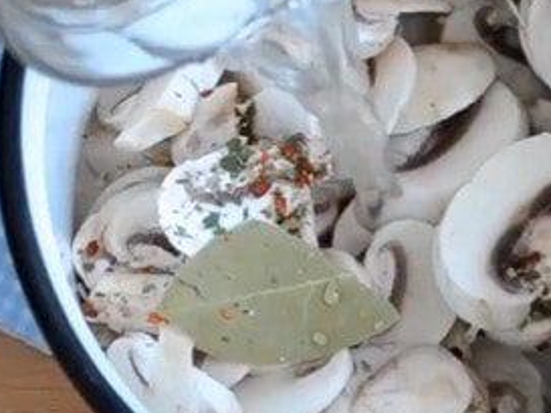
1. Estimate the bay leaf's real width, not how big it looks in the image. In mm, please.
33 mm
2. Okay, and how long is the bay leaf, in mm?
55 mm
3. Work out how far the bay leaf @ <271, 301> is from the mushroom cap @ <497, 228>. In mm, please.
59 mm
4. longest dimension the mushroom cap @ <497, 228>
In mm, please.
49 mm
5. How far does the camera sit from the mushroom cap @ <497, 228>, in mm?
689 mm
